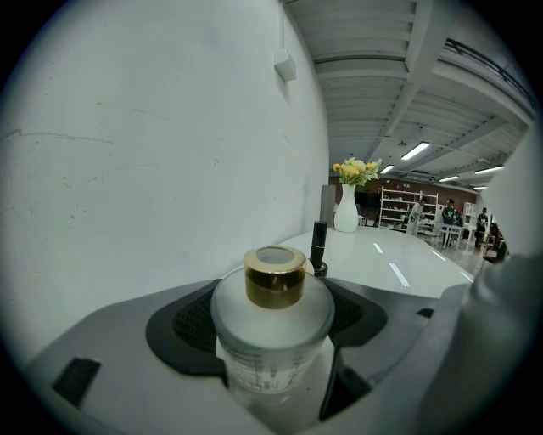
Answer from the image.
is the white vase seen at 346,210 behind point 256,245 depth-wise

Yes

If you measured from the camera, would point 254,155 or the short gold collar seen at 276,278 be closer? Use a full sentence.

The nearer to the camera, of point 254,155 and the short gold collar seen at 276,278, is the short gold collar seen at 276,278.

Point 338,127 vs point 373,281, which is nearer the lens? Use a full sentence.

Of point 338,127 and point 373,281, the shallower in depth is point 373,281.

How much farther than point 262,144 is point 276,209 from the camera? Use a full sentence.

Point 276,209 is more remote from the camera than point 262,144 by 9.2 centimeters.

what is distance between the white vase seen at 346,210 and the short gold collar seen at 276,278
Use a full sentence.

Measured point to point, the white vase seen at 346,210 and the short gold collar seen at 276,278 are 53.4 centimeters apart.

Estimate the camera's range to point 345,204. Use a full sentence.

Measured from the camera, point 345,204 is 48.9 centimeters away.

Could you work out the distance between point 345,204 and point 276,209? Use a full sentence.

The real-world distance between point 345,204 and point 276,209 is approximately 33.1 centimeters.

